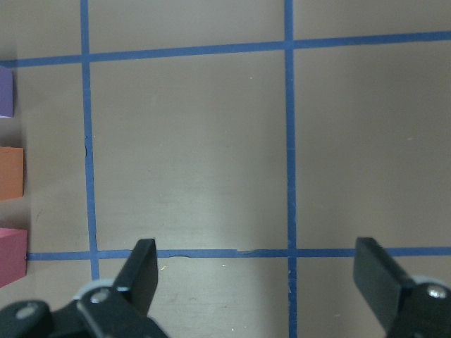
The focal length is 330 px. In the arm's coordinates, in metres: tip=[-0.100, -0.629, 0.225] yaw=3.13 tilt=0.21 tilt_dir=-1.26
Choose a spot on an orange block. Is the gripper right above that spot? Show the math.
Orange block: pixel (11, 156)
Going straight down, the gripper lands at: (259, 200)
Offset right in the image ≈ -0.289 m
Offset up in the image ≈ 0.056 m
Image right, in the arm's axes = (cos(yaw), sin(yaw)) = (cos(3.13), sin(3.13)) = (-1.000, 0.012)
Image up, in the arm's axes = (-sin(yaw), cos(yaw)) = (-0.012, -1.000)
Move = offset right · image right + offset up · image up = -0.289 · (-1.000, 0.012) + 0.056 · (-0.012, -1.000) = (0.288, -0.059) m
New position = tip + move = (-0.100, -0.629) + (0.288, -0.059) = (0.188, -0.688) m
Length of the move = √(0.288² + (-0.059)²) = 0.294 m
Lined up (within 0.02 m)? 0.294 ≥ 0.02, so no
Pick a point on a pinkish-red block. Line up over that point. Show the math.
Pinkish-red block: pixel (13, 239)
Going straight down, the gripper lands at: (259, 200)
Offset right in the image ≈ -0.290 m
Offset up in the image ≈ -0.041 m
Image right, in the arm's axes = (cos(yaw), sin(yaw)) = (cos(3.13), sin(3.13)) = (-1.000, 0.012)
Image up, in the arm's axes = (-sin(yaw), cos(yaw)) = (-0.012, -1.000)
Move = offset right · image right + offset up · image up = -0.290 · (-1.000, 0.012) + (-0.041) · (-0.012, -1.000) = (0.290, 0.038) m
New position = tip + move = (-0.100, -0.629) + (0.290, 0.038) = (0.190, -0.591) m
Length of the move = √(0.290² + 0.038²) = 0.292 m
Lined up already (within 0.02 m)? 0.292 ≥ 0.02, so no
